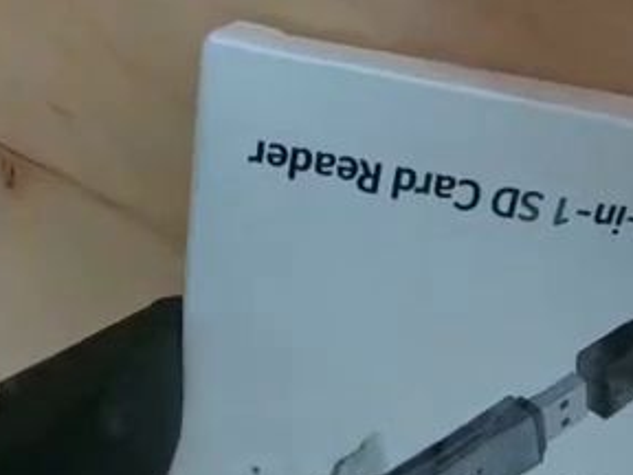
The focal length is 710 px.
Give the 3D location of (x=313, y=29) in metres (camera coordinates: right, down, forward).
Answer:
(0.000, -0.030, 0.104)

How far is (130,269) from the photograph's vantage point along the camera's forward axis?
0.412ft

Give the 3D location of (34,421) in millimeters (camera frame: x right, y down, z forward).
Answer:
(-26, 17, 71)

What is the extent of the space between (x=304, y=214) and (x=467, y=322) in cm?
2.7

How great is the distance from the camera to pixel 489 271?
9.4cm

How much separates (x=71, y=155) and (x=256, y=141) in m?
0.04

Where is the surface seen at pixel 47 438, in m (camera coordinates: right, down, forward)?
(-0.025, 0.019, 0.070)

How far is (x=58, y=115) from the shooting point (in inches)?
4.54

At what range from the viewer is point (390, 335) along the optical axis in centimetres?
9.9

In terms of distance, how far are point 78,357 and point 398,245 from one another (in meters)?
0.04

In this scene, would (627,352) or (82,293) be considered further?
(82,293)

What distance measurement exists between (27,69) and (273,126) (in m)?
0.05

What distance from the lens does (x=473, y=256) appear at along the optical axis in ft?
0.31

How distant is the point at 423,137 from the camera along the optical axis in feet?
0.29

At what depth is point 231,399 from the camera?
106 mm

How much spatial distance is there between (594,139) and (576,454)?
0.156 ft

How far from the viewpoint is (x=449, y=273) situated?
9.5 cm

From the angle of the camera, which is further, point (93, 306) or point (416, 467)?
point (93, 306)

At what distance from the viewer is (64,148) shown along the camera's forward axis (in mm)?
117

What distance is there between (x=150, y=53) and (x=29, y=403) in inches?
2.21

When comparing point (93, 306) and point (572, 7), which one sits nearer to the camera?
point (572, 7)
